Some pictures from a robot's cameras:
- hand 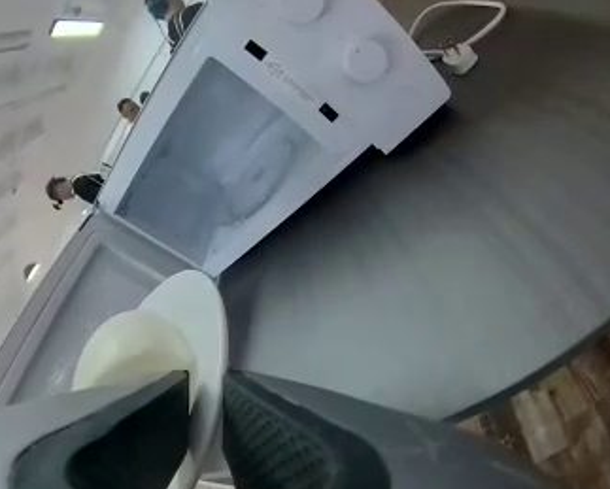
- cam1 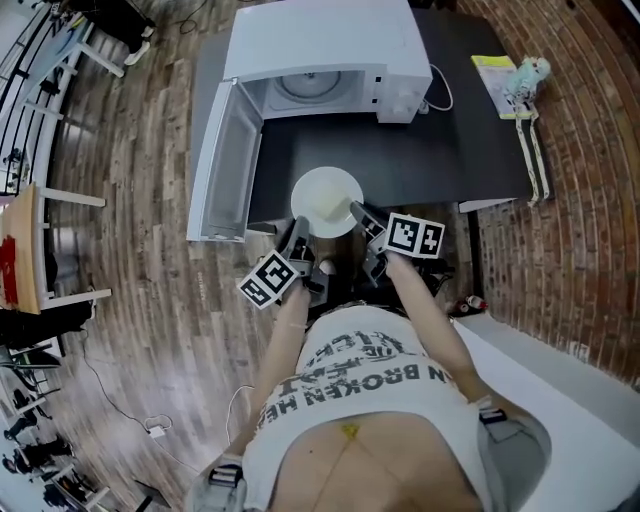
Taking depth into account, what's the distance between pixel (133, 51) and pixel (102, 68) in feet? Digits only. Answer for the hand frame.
2.1
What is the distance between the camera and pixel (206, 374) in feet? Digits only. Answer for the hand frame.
0.3
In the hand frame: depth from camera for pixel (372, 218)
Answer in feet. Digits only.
1.0
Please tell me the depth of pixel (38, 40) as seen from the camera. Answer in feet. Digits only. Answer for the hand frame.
5.4
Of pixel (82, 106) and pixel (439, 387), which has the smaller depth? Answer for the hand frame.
pixel (439, 387)
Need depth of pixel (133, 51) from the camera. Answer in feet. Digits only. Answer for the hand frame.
11.1
